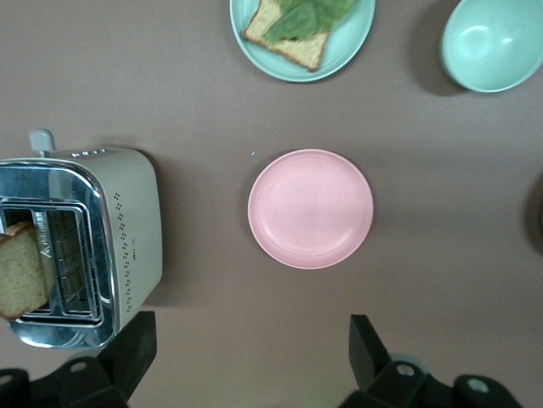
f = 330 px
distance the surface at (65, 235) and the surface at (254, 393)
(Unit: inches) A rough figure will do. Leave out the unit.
18
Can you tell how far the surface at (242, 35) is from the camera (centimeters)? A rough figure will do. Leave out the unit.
47
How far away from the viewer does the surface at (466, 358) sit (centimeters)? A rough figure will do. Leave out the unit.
60
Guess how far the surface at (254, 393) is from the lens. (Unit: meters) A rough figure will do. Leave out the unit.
0.65
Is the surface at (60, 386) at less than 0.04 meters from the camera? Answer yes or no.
No
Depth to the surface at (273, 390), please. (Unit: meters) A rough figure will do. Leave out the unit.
0.64
